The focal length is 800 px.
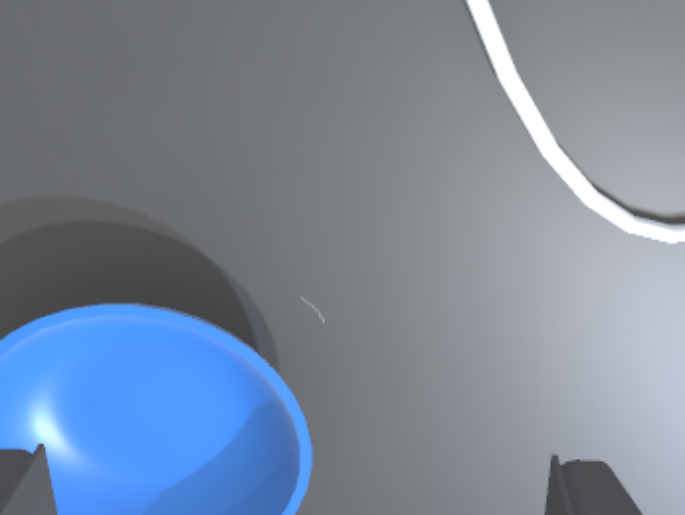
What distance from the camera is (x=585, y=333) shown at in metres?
0.222

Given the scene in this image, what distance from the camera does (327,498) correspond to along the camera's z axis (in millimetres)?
252

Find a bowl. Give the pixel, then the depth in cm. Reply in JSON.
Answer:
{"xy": [145, 436], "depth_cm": 23.7}

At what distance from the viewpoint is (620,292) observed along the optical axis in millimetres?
216

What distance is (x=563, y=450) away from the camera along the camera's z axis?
242mm

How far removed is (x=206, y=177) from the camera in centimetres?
20.3

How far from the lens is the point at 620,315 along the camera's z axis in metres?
0.219
